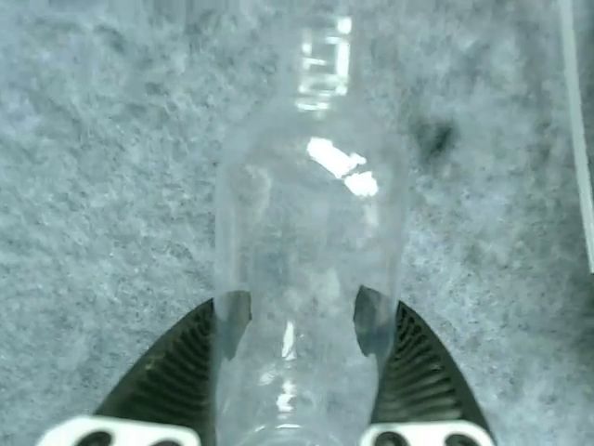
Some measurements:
Operator: From the camera's point of view, which is nearer: point (578, 429) or point (113, 418)?
Robot: point (113, 418)
Operator: Find the distance between point (548, 192) and the camera. In inches, please. No need to be exact. Leave out the unit.
Robot: 6
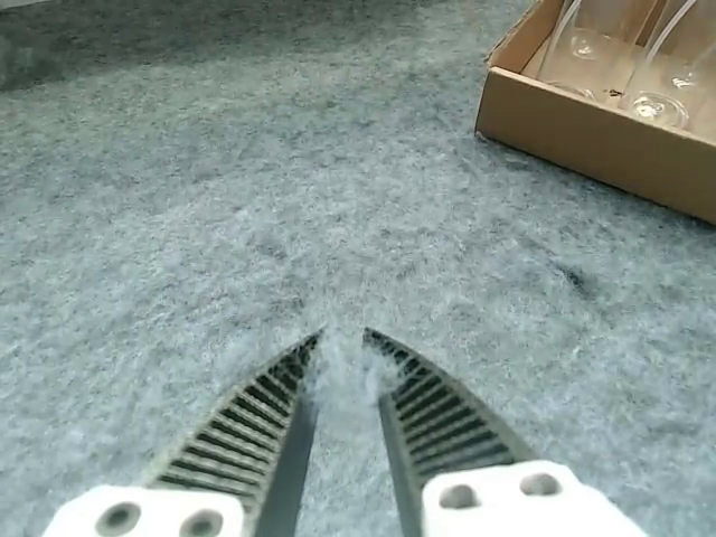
Operator: From the camera's point of view, which is nearer: point (603, 317) or point (250, 406)?
Robot: point (250, 406)
Operator: Find the distance between point (41, 47) and the camera. In inches, please. No need to be exact. Leave out the unit.
Robot: 13
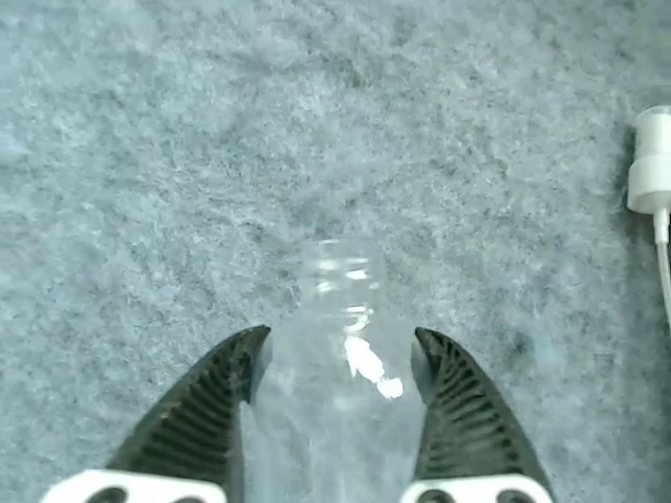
Operator: Find the distance between point (100, 77) and the camera. In inches, please. No need to be exact. Leave out the unit.
Robot: 7
